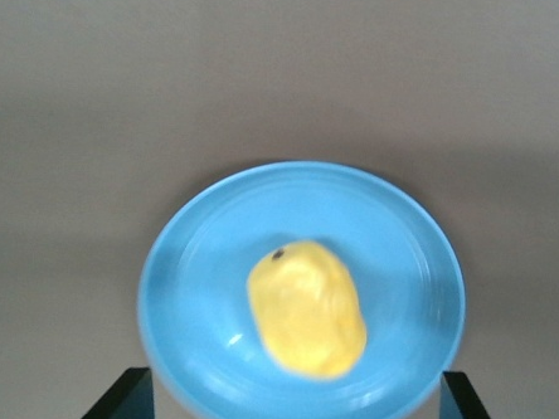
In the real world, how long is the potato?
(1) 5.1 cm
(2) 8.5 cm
(2)
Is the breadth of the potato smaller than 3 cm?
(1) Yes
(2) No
(2)
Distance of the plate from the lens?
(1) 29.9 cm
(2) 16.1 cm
(1)
